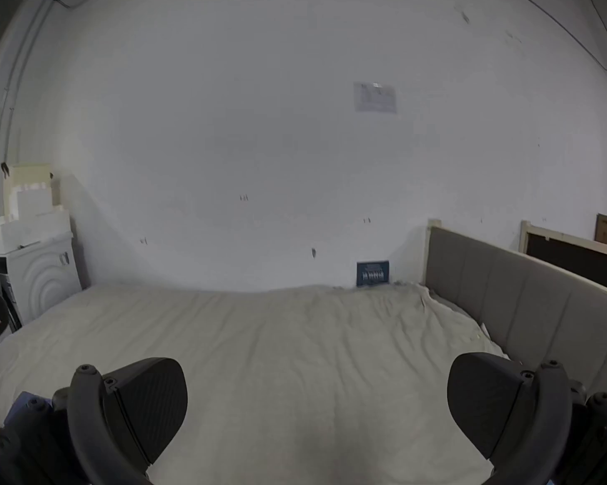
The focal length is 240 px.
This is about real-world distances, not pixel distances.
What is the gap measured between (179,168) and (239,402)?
43.52 inches

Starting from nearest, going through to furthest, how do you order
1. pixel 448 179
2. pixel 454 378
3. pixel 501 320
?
pixel 454 378 < pixel 501 320 < pixel 448 179

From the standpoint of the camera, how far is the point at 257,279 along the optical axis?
1.21 metres

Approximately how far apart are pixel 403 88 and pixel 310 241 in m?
0.96

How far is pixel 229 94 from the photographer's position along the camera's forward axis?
1013mm

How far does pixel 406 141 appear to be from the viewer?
1.06 meters

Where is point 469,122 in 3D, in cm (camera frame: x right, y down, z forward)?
(94.3, -69.8, 101.8)

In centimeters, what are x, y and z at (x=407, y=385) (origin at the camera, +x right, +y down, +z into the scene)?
(25.8, 36.5, 48.8)

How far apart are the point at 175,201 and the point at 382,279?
1181 mm

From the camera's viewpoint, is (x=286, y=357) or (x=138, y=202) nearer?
(x=286, y=357)

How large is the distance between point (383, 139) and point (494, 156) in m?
0.76

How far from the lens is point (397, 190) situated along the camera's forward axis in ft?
3.67

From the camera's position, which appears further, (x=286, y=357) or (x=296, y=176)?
(x=296, y=176)

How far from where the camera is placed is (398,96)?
1.01m

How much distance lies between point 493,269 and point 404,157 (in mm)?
730

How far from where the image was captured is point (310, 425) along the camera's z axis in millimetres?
412

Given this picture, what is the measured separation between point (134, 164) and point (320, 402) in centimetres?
143.3

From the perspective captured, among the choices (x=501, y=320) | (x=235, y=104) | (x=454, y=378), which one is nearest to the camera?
(x=454, y=378)

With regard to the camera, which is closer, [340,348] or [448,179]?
[340,348]

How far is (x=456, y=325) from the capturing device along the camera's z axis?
2.198ft

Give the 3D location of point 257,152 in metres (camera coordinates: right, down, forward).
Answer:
(-0.229, -0.434, 1.085)

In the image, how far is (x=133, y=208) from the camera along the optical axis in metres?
1.14

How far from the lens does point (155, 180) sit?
1.11 metres
